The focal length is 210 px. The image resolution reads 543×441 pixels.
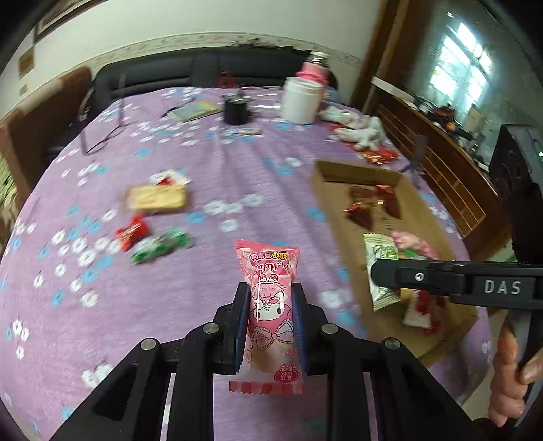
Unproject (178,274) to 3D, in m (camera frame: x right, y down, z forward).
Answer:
(-0.094, 0.042, 0.200)

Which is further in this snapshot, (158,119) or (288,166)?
(158,119)

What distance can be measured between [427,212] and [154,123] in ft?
1.94

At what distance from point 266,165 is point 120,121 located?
0.42 m

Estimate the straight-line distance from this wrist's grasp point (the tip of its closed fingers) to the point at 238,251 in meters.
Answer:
0.03

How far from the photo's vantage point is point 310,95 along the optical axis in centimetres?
38.8

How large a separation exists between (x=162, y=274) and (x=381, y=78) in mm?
1644

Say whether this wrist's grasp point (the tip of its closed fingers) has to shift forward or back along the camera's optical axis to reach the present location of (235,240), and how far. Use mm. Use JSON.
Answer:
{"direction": "forward", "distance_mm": 105}

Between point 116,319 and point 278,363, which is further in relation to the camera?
point 116,319

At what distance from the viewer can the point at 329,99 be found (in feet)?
3.35

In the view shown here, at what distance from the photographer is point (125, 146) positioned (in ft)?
1.04

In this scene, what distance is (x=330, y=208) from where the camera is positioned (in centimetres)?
25.2

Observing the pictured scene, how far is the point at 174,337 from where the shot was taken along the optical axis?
16.1cm

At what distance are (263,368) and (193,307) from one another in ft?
0.38

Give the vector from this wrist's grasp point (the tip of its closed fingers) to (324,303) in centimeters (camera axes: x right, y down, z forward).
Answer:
(6.0, 3.8, 7.5)

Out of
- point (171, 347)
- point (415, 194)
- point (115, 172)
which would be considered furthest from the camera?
point (415, 194)

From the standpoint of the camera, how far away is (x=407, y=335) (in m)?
0.19

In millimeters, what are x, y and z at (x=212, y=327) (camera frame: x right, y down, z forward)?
(-23, 39, 78)

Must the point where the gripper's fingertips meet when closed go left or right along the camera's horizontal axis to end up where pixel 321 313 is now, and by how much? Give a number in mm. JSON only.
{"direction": "right", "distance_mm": 25}

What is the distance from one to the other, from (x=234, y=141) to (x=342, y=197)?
8.51 inches

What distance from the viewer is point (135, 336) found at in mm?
151

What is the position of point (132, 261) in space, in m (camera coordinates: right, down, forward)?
(-0.152, 0.030, 0.196)

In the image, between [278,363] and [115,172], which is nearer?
[278,363]

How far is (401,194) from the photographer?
0.35m

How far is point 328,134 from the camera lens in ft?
1.45

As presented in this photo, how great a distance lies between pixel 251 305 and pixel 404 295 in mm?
206

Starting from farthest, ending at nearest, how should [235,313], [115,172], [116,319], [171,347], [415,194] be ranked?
1. [415,194]
2. [115,172]
3. [116,319]
4. [235,313]
5. [171,347]
